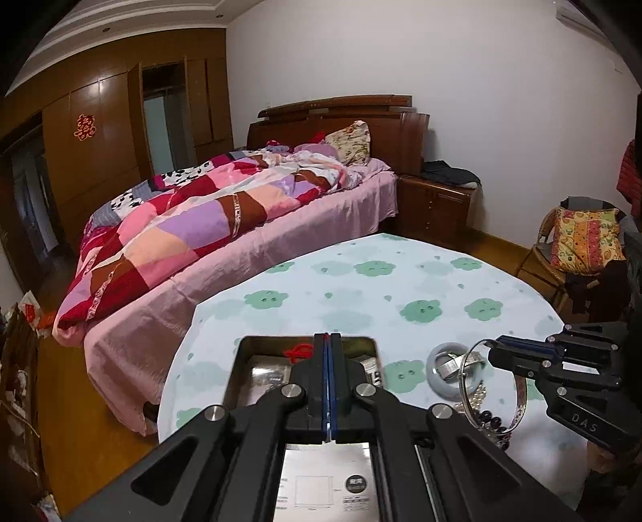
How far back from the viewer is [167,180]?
5.221 ft

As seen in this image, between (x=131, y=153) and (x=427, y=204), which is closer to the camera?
(x=427, y=204)

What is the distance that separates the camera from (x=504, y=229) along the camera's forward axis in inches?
59.74

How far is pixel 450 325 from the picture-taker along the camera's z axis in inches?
12.33

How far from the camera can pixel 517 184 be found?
1.290m

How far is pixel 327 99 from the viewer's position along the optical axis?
1.801 metres

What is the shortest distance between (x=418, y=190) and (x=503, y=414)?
155.5 centimetres

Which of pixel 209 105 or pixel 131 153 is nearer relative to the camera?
pixel 131 153

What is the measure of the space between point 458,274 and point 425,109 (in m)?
1.742

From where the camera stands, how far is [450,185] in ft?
4.571

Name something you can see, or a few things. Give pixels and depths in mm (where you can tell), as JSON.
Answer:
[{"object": "pale jade bangle", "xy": [435, 378]}, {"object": "bed", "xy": [241, 249], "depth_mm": 862}, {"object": "wicker chair", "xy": [546, 226]}, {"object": "round table", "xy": [361, 289], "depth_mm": 384}, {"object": "wooden nightstand", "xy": [437, 205], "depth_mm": 1450}]

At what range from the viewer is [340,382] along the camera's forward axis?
0.273ft

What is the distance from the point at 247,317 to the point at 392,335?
0.668 ft

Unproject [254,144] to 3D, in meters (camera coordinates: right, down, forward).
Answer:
(-0.784, -1.505, 2.452)

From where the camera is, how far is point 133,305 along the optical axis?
23.23 inches

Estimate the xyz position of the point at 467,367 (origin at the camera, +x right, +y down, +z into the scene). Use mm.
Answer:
(174, 109, 248)

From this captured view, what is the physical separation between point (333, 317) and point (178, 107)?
3722mm

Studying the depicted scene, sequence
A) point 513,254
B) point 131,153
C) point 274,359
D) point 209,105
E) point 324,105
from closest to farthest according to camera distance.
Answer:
point 274,359 → point 513,254 → point 324,105 → point 131,153 → point 209,105
